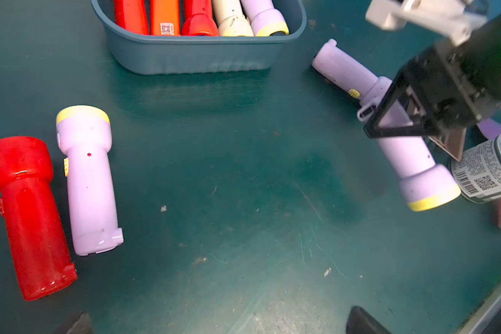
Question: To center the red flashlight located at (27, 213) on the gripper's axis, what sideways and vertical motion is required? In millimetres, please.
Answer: 143 to the left, then 31 down

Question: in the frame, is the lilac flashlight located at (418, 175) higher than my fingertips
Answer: yes

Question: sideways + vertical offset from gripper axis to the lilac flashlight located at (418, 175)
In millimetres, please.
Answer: 211 to the right, then 47 down

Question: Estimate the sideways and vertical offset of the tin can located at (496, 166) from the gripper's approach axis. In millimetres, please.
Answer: 337 to the right, then 57 down

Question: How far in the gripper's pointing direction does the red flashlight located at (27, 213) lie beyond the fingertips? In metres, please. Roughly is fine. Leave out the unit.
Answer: 0.09

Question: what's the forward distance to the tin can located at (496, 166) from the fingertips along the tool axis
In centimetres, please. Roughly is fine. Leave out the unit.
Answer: 21

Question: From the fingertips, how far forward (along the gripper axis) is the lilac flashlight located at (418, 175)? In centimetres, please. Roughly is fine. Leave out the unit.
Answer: 17

